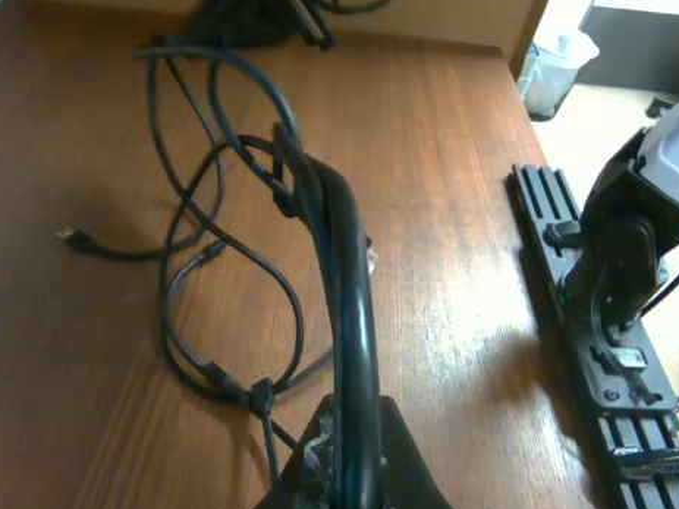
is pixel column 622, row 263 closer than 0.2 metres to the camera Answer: No
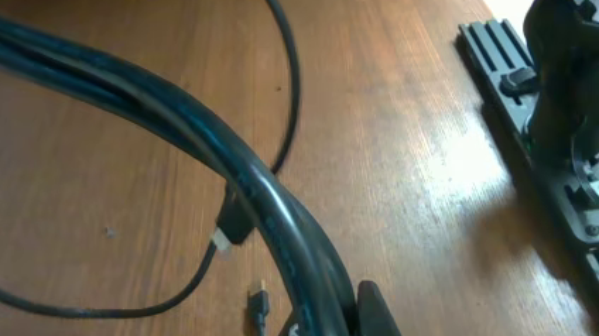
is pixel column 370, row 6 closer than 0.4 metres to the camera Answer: No
